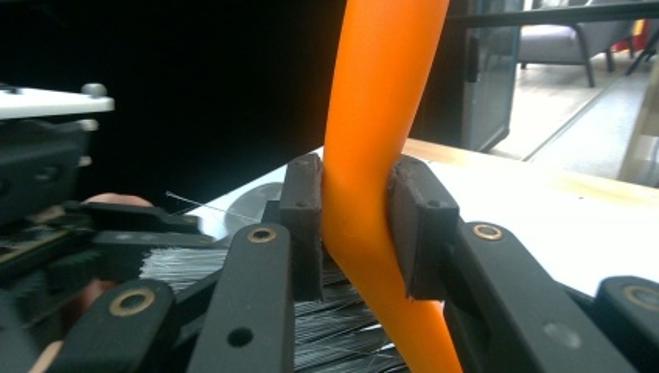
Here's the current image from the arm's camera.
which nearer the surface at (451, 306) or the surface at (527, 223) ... surface at (451, 306)
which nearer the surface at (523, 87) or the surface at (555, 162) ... surface at (555, 162)
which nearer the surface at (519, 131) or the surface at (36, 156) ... surface at (36, 156)
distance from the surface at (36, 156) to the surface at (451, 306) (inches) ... 6.1
